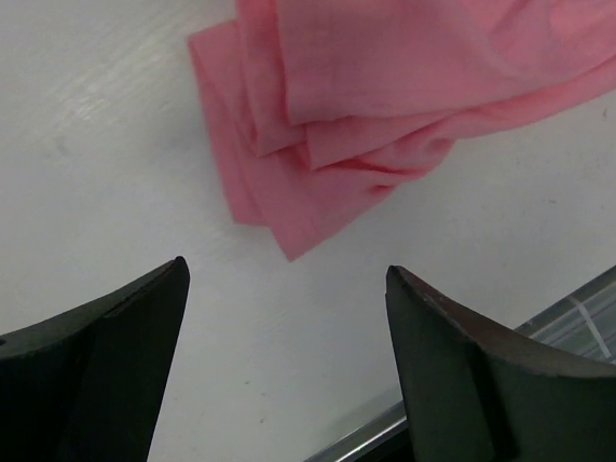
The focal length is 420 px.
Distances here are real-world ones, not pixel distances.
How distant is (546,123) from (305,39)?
15.6 centimetres

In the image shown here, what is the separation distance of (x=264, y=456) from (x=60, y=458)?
270mm

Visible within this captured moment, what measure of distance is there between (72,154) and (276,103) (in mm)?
108

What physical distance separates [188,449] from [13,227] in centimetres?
19.1

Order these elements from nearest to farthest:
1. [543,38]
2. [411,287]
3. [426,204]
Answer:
[411,287], [543,38], [426,204]

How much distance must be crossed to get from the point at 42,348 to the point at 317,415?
26.7 cm

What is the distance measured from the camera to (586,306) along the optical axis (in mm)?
309

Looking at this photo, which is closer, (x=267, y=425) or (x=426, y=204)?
(x=426, y=204)

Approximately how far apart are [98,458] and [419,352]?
0.255ft

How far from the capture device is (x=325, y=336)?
28.2 centimetres

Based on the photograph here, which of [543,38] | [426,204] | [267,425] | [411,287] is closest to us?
[411,287]

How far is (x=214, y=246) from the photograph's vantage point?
0.801 ft

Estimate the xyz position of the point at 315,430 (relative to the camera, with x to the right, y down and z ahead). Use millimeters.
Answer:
(5, 147, 313)

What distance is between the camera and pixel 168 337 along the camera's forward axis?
0.429ft

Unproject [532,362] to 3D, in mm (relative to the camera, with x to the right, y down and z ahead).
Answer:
(37, 21, 69)

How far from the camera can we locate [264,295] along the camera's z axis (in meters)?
0.262

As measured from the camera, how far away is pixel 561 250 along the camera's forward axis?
28.7 cm

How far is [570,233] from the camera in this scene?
283 millimetres

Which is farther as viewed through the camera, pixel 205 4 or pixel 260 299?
pixel 260 299

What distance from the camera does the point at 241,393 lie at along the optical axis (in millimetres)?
289

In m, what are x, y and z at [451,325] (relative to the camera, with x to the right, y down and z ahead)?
(0.031, 0.020, 0.091)

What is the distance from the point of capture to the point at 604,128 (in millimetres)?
257
